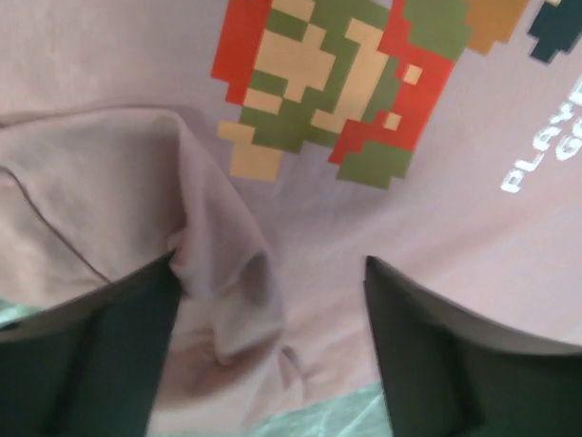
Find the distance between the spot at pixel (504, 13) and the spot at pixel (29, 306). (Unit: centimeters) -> approx 23.4 centimeters
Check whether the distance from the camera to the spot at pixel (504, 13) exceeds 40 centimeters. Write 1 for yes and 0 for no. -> 0
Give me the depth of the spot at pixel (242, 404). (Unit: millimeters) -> The camera is 180 millimeters from the spot at pixel (242, 404).
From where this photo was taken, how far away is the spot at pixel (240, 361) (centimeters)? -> I'd estimate 17.8 centimeters.
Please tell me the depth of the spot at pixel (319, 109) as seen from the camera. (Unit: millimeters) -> Close to 150 millimeters.
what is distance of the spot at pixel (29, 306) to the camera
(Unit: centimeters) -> I'd say 15.4 centimeters.
